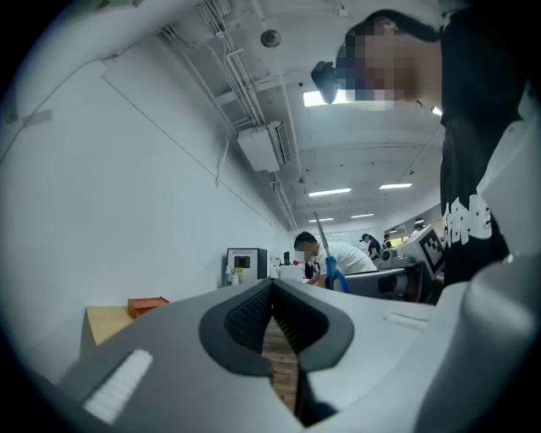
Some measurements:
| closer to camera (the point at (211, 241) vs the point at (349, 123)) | the point at (211, 241) |
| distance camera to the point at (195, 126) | 125cm |
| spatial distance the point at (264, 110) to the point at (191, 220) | 229cm |
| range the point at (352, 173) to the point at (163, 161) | 495cm |
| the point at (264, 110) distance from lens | 199cm |
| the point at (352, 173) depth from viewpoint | 392cm |
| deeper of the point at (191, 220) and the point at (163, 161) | the point at (191, 220) |
